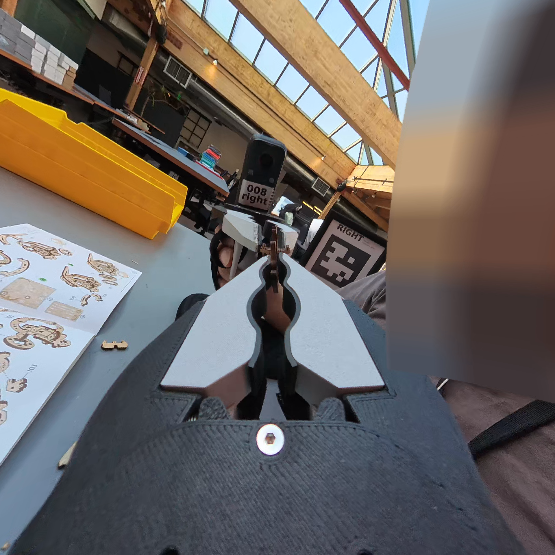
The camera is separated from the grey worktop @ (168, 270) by 0.403 m.
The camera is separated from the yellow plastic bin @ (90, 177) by 0.392 m.
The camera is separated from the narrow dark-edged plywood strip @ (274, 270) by 0.126 m.
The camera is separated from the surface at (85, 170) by 0.387 m.
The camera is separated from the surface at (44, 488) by 0.126 m.
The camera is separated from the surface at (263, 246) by 0.151 m.
